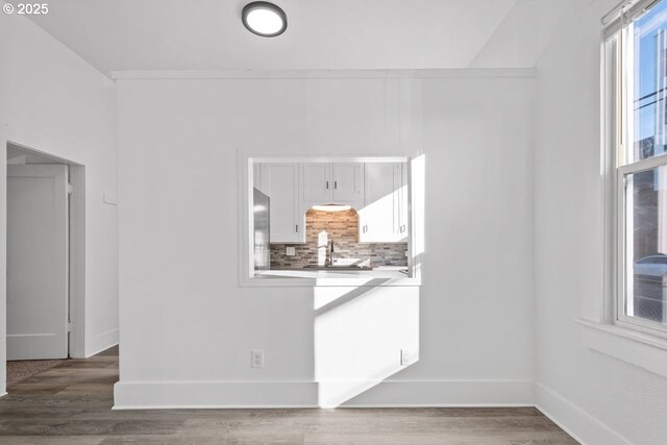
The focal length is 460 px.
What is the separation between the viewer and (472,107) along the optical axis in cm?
313

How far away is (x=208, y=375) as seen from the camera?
121 inches

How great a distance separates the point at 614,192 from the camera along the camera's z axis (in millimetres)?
2305

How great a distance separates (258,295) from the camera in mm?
3082

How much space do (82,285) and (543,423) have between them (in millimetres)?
4156

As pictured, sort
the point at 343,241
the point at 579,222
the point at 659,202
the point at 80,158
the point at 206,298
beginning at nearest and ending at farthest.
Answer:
the point at 659,202 < the point at 579,222 < the point at 206,298 < the point at 80,158 < the point at 343,241

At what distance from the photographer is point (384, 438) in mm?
2607

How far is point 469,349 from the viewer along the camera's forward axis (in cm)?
310

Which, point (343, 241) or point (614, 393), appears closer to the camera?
point (614, 393)

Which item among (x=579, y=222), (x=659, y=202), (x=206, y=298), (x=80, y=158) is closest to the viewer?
(x=659, y=202)

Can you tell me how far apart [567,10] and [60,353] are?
5.06m

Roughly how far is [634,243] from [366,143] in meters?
1.66

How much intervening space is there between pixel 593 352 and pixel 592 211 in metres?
0.75

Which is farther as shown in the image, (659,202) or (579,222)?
(579,222)

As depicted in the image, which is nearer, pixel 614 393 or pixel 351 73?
pixel 614 393

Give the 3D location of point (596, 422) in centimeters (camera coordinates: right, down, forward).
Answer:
(138, 105, 239)

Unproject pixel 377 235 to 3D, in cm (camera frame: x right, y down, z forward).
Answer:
(57, 16, 594)

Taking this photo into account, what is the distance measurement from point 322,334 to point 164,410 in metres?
1.15

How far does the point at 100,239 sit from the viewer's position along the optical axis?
188 inches

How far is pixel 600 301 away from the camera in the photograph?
2.33 meters

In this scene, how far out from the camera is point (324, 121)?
312 cm

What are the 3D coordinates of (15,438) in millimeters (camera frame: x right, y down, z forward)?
(-1830, 1240, 2629)

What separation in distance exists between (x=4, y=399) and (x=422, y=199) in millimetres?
3286
